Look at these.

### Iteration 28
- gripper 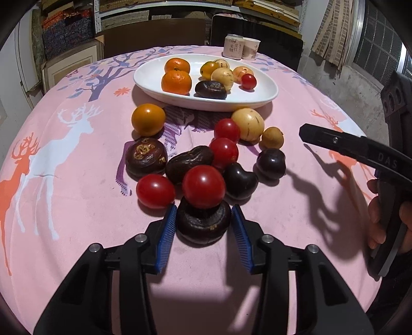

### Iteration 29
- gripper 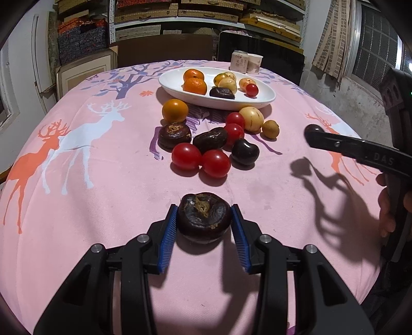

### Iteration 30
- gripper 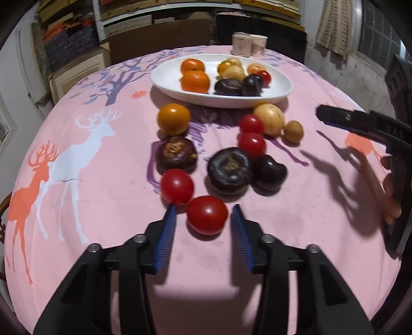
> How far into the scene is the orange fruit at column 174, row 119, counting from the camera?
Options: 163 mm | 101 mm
163 mm
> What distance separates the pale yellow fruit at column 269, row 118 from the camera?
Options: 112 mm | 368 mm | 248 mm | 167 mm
167 mm
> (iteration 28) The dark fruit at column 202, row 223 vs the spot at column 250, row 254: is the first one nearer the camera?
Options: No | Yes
No
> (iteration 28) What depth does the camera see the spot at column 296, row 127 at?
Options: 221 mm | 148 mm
221 mm
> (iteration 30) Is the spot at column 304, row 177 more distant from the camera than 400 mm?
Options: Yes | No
No
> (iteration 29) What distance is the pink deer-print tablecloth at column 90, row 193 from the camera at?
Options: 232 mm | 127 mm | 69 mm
127 mm
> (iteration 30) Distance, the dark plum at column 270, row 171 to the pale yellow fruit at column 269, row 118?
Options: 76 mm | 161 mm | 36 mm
76 mm
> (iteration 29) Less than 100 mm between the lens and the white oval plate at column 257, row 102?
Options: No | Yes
No
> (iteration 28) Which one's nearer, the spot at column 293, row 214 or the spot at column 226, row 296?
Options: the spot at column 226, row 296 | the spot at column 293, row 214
the spot at column 226, row 296
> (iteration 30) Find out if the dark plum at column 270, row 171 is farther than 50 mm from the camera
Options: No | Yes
Yes
